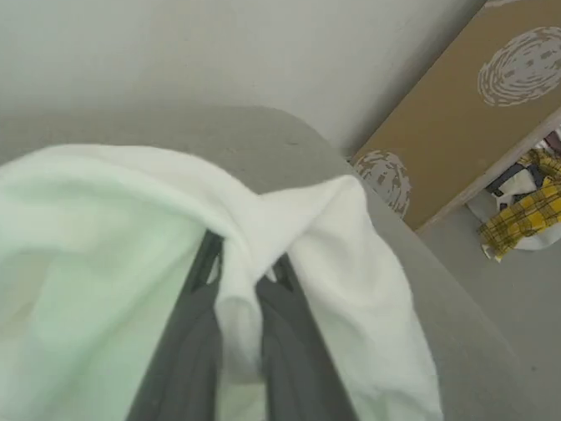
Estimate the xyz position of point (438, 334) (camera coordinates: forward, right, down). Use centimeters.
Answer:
(41.3, 14.9, 11.7)

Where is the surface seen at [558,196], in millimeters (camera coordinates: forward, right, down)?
(1300, 848, -43)

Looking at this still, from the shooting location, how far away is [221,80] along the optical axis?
631 mm

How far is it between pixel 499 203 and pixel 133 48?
52.59 inches

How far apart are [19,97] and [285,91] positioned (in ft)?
1.451

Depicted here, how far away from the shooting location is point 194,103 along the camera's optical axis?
63.9 centimetres

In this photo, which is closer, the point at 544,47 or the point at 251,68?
the point at 251,68

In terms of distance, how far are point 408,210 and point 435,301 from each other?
2.015 feet

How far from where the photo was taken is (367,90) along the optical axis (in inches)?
37.30

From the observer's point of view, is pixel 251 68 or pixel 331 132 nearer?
pixel 251 68

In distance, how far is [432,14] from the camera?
0.828 meters

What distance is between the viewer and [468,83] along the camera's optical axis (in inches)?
34.85

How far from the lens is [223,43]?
56.8cm

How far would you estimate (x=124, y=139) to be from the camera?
36.2cm

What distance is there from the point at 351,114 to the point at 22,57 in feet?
2.405

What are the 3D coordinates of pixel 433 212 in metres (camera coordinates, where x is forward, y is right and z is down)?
(0.999, 0.358, 0.004)

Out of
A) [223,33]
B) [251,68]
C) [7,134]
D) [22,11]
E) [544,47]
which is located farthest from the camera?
[544,47]

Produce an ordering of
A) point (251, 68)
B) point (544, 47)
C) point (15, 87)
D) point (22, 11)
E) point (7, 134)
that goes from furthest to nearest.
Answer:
point (544, 47) > point (251, 68) > point (15, 87) > point (22, 11) > point (7, 134)

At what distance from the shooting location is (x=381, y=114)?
1.106 m

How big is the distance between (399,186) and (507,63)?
14.09 inches

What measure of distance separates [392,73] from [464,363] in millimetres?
715

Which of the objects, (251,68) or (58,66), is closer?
(58,66)

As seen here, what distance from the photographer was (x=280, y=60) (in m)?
0.675
